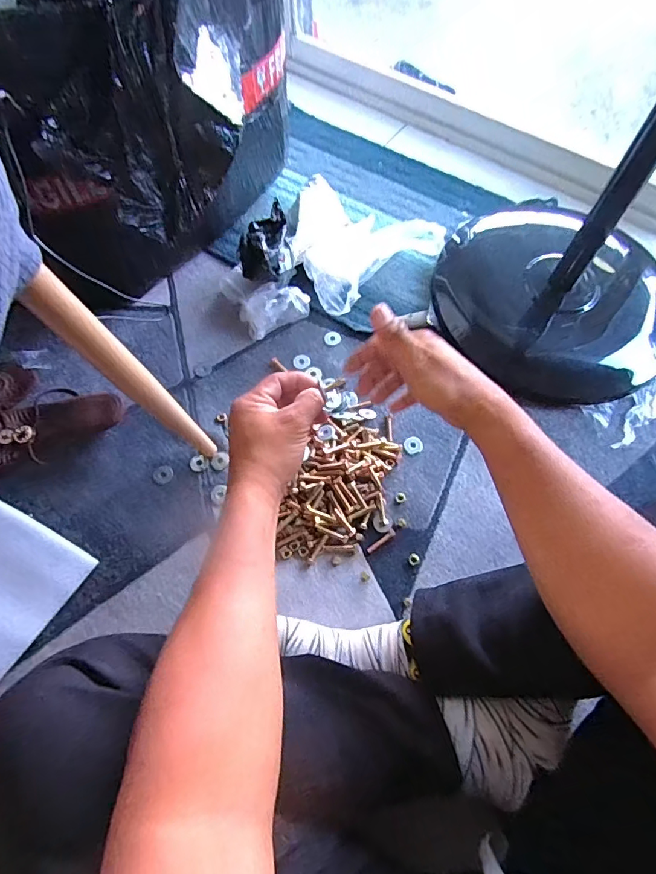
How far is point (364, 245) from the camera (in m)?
0.70
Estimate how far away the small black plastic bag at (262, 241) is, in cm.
69.3
